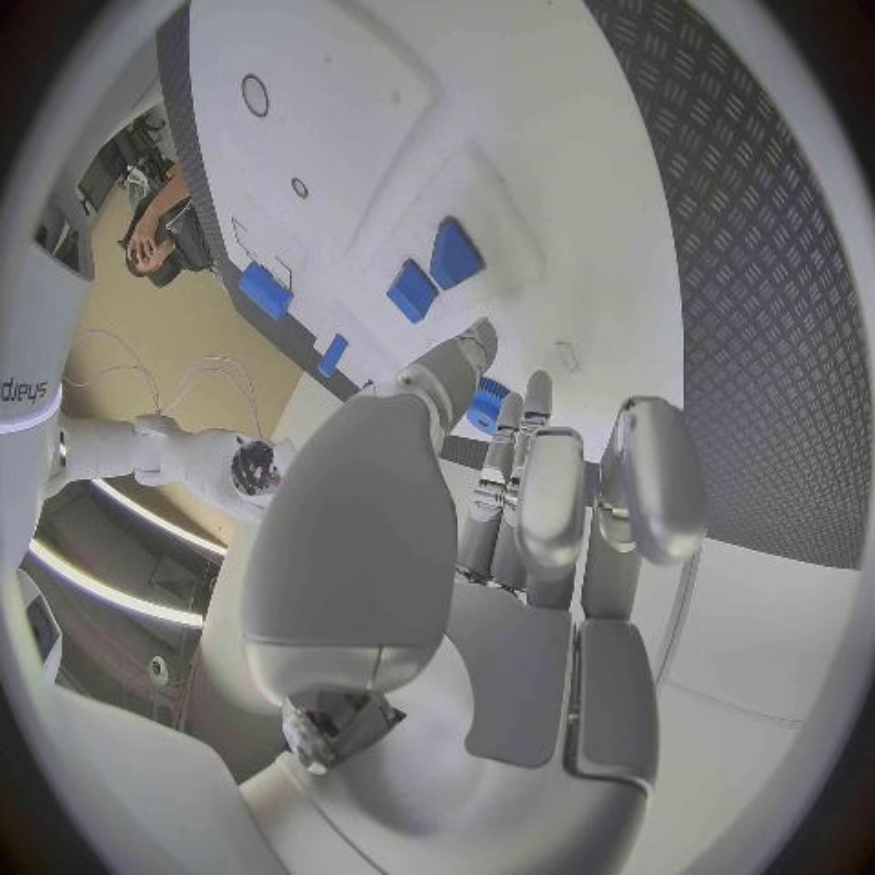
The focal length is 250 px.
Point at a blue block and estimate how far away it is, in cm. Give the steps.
Position in the image: (456, 259)
Edges: (436, 236), (465, 280)
Size in the image = √((465 - 436)² + (280 - 236)²) = 53 px
Real size ≈ 2.0 cm
Distance from the camera = focal length · real size / size in the image = 250 · 2.0 / 53 = 9.4 cm
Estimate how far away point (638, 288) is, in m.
0.073
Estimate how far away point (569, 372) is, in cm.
13.6
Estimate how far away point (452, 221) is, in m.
0.089
